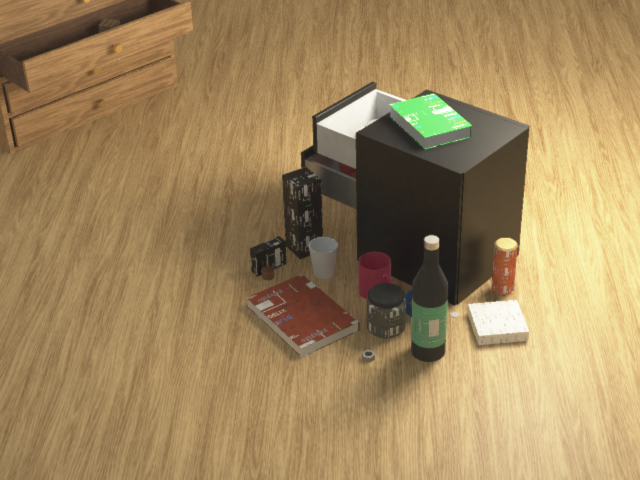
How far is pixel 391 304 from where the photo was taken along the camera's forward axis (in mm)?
2621

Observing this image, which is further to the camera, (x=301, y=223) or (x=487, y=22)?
(x=487, y=22)

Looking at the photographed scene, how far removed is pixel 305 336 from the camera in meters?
2.65

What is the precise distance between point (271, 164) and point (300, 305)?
2.263ft

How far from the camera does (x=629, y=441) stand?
2.39 m

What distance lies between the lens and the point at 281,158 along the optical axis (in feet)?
10.99

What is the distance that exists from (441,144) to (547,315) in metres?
0.47

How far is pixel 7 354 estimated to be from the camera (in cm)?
266.7

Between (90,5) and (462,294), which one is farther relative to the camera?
(90,5)

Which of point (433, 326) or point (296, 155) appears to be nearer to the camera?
point (433, 326)

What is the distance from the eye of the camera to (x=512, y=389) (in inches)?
99.40

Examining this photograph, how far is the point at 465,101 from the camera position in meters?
3.60

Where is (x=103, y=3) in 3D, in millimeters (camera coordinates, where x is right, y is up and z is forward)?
(-622, 679, 3403)

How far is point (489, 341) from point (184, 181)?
104.6cm

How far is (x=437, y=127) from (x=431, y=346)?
1.624ft

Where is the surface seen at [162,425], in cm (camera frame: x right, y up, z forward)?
(-32.7, -38.6, 246.3)

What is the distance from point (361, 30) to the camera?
13.260ft
